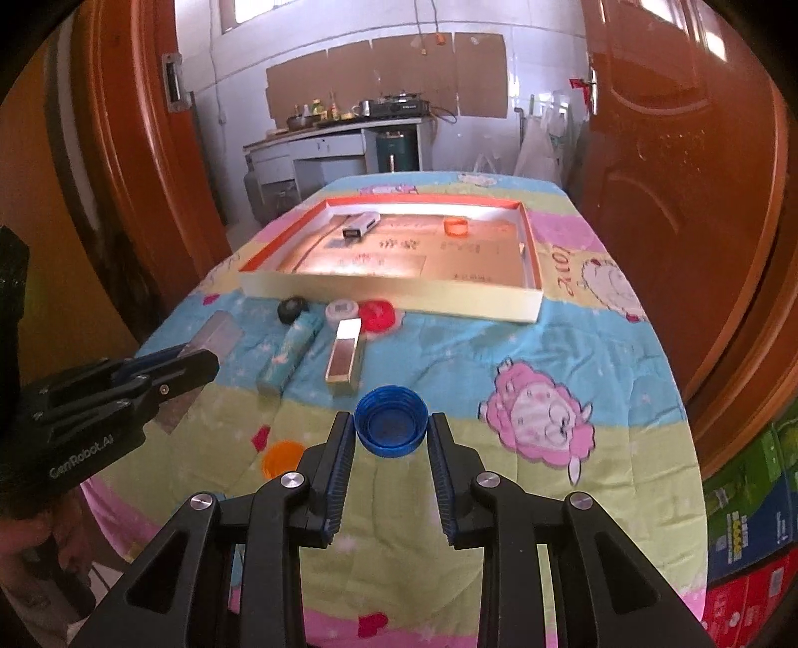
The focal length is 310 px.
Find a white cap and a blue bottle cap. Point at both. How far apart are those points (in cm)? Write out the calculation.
White cap: at (342, 310), depth ~ 25.8 cm
Blue bottle cap: at (390, 421), depth ~ 12.8 cm
Offset in the image plane ~ 7.3 cm
Depth offset = 25.8 - 12.8 = 13.0 cm
Distance = sqrt(offset in the image plane**2 + depth offset**2) = sqrt(7.3**2 + 13.0**2) = 14.9 cm
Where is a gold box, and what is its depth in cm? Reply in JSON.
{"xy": [345, 357], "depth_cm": 21.1}
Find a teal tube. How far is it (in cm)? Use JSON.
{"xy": [292, 352], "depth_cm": 23.3}
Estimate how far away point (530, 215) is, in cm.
41.8
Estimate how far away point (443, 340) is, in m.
0.235
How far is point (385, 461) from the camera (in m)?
0.169
